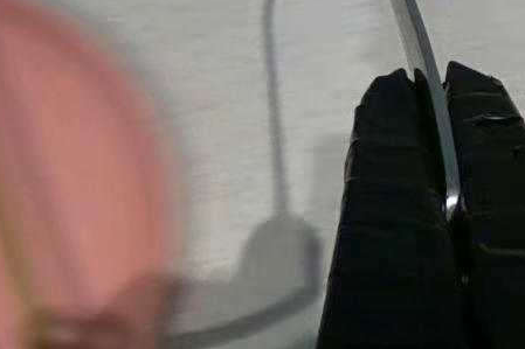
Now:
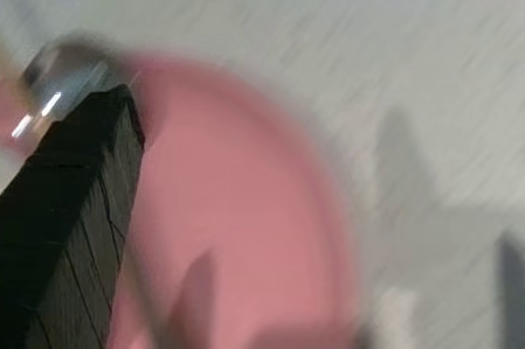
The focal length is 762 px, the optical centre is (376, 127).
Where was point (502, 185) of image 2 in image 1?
[253, 89]
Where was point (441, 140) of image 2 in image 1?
[193, 55]
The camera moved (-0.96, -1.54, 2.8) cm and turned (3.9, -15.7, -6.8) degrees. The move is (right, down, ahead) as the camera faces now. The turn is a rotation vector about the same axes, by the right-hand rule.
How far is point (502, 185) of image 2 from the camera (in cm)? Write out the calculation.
Same point in image 1: (253, 89)
Lens distortion: small
Without the rotation = (253, 89) rotated by (-3.9, 15.7, 6.8) degrees = (465, 139)
Parallax in y = 139 - 185 = -46 px
Pixels from centre = 139 - 127 = 12 px
Depth = (focal length * move down - pixels from centre * move ahead) / parallax = (762 * (-1.54) - 12 * 2.8) / (-46) = (-1173.48 - 33.6) / (-46) = -1207.08 / (-46) = 26.2 cm
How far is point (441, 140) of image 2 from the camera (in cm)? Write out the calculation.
Same point in image 1: (193, 55)
Lens distortion: small
Without the rotation = (193, 55) rotated by (-3.9, 15.7, 6.8) degrees = (412, 100)
Parallax in y = 100 - 140 = -40 px
Pixels from centre = 100 - 127 = -27 px
Depth = (focal length * move down - pixels from centre * move ahead) / parallax = (762 * (-1.54) - (-27) * 2.8) / (-40) = (-1173.48 - (-75.6)) / (-40) = -1097.88 / (-40) = 27.4 cm
